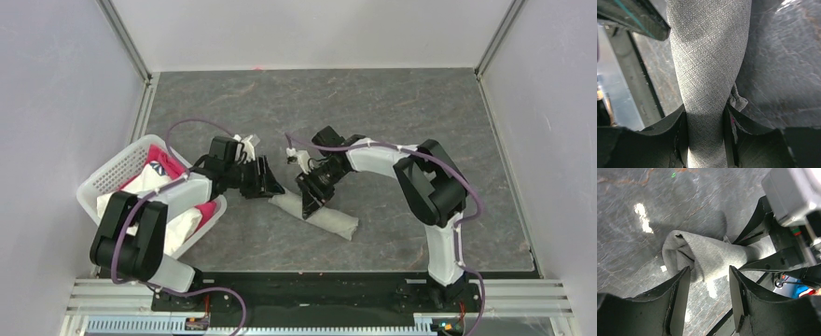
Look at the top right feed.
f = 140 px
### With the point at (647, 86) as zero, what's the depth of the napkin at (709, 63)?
About -189 mm

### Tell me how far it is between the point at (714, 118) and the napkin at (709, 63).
About 43 mm

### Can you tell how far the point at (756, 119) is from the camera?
About 131 mm

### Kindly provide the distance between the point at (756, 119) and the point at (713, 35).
About 90 mm

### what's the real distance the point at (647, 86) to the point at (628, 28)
About 224 mm

